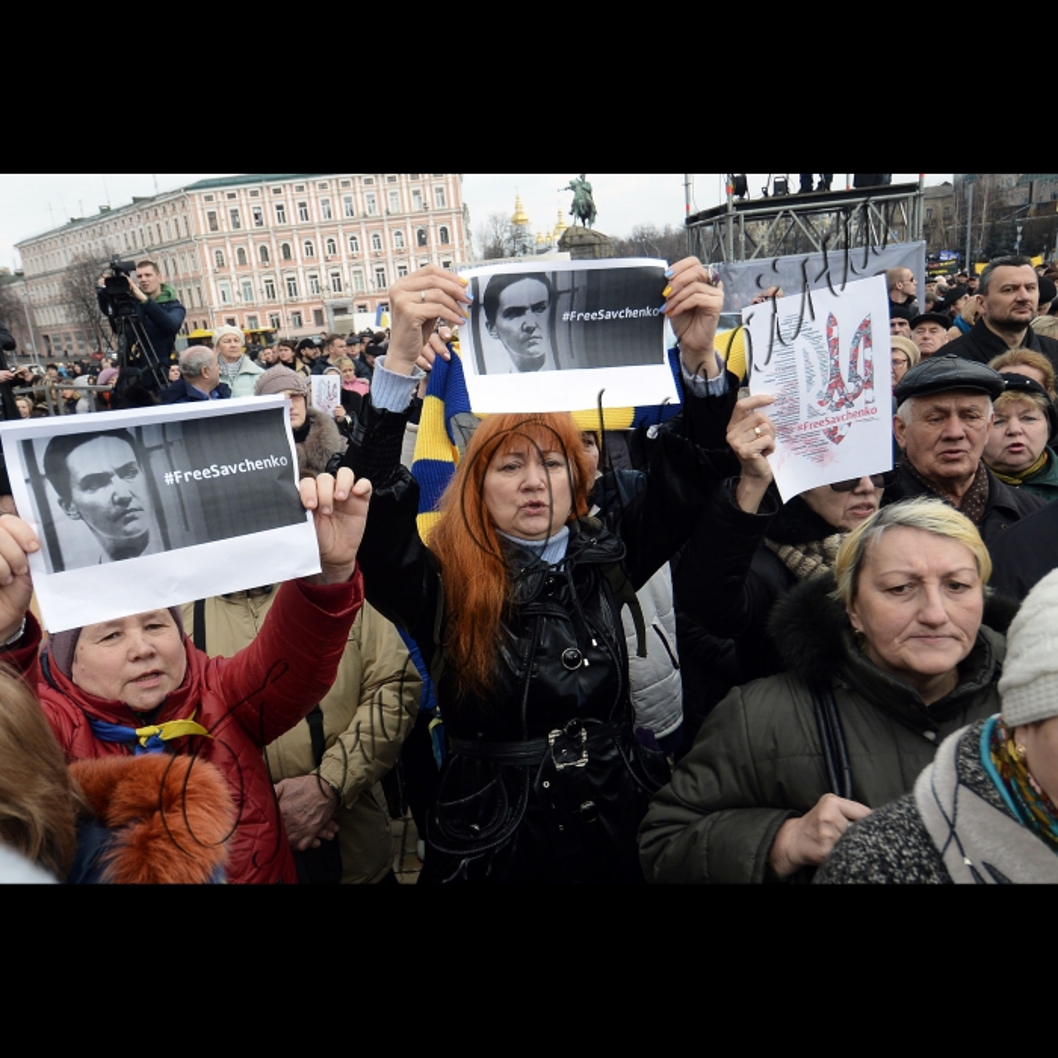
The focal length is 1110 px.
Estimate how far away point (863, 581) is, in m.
1.683
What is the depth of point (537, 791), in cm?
176.1
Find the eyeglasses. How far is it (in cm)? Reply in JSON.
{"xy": [856, 482], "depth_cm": 216.3}
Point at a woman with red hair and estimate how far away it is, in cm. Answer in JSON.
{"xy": [528, 603], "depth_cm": 178.7}
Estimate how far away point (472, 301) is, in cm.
170.0
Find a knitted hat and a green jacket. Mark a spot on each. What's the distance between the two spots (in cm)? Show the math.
Knitted hat: pixel (70, 644), depth ≈ 161.9 cm
Green jacket: pixel (788, 750), depth ≈ 163.2 cm
Gap in the image plane ≈ 106.1 cm
Depth gap = 163.2 - 161.9 = 1.3 cm
Straight-line distance = sqrt(gap in the image plane^2 + depth gap^2) = sqrt(106.1^2 + 1.3^2) = 106.1 cm
